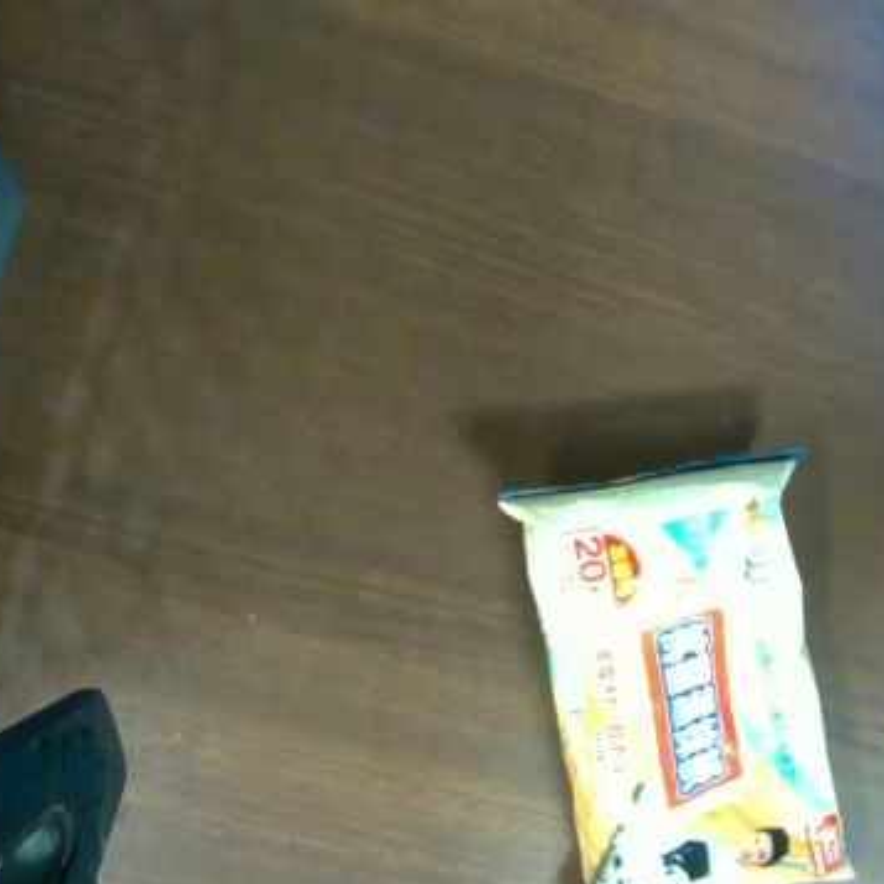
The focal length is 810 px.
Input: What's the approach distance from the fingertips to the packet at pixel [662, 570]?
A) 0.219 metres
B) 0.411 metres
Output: A) 0.219 metres
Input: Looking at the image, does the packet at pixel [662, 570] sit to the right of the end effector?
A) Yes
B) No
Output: A) Yes
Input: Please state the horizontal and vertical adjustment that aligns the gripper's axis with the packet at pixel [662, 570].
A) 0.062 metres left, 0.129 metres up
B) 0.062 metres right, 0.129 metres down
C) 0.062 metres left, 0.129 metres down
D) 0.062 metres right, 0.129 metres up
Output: B) 0.062 metres right, 0.129 metres down
